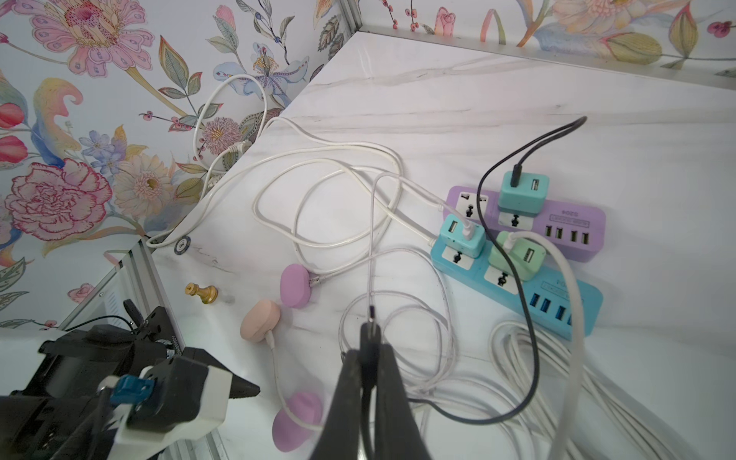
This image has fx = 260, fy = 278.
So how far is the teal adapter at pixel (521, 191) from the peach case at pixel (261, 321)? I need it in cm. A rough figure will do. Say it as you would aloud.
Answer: thirty-six centimetres
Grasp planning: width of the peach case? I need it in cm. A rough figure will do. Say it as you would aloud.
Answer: four centimetres
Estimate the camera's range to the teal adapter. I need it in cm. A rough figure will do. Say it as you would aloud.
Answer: twenty-six centimetres
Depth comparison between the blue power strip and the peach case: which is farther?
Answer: the peach case
